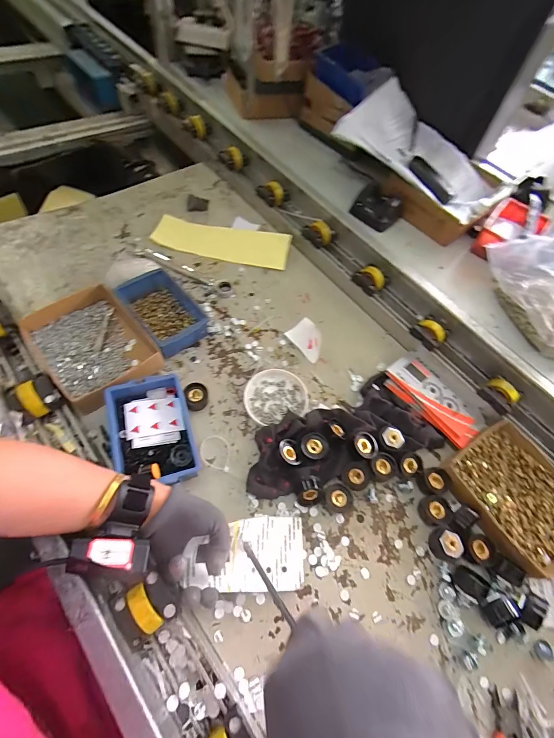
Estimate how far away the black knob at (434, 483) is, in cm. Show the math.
Opposite edges: (415, 481), (449, 481)
Actual size ~ 4.9 cm
Apparent size = 449 - 415 = 34 px
Focal length ~ 320 px
Depth = focal length * actual size / apparent size = 320 * 4.9 / 34 = 46.1 cm
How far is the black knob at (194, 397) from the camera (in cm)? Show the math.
Opposite edges: (196, 382), (196, 412)
Actual size ~ 4.5 cm
Apparent size = 412 - 382 = 30 px
Depth = focal length * actual size / apparent size = 320 * 4.5 / 30 = 48.0 cm
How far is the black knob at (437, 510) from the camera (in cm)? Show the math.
Opposite edges: (417, 511), (453, 511)
Actual size ~ 4.9 cm
Apparent size = 453 - 417 = 36 px
Depth = focal length * actual size / apparent size = 320 * 4.9 / 36 = 43.6 cm
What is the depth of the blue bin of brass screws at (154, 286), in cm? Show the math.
Opposite edges: (137, 276), (192, 346)
Actual size ~ 15.1 cm
Apparent size = sqrt((192 - 137)**2 + (346 - 276)**2) = 89 px
Depth = focal length * actual size / apparent size = 320 * 15.1 / 89 = 54.3 cm
